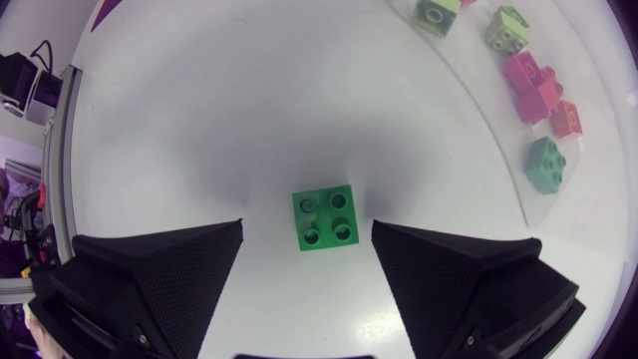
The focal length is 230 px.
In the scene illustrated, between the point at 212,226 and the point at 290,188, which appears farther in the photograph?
the point at 290,188

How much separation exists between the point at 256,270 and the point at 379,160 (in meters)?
0.105

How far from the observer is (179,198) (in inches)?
5.82

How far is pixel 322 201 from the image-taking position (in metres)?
0.116

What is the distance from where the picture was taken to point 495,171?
12.1 cm

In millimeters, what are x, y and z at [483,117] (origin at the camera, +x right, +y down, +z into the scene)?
(127, -37, 127)

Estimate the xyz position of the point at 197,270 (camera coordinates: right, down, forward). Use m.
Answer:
(-0.038, 0.035, 0.065)

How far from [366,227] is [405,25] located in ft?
0.518

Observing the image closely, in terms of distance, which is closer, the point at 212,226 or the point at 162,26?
the point at 212,226

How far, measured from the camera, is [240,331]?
0.127m

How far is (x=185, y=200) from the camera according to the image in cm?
14.7

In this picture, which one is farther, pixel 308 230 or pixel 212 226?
pixel 308 230

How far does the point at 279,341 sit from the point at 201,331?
8.8cm

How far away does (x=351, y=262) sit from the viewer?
0.127 metres

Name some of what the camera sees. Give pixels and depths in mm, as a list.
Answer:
- green brick (325, 218): 115 mm

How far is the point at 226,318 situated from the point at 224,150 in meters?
0.123

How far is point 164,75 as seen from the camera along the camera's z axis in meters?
0.170

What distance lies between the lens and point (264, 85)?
0.152m
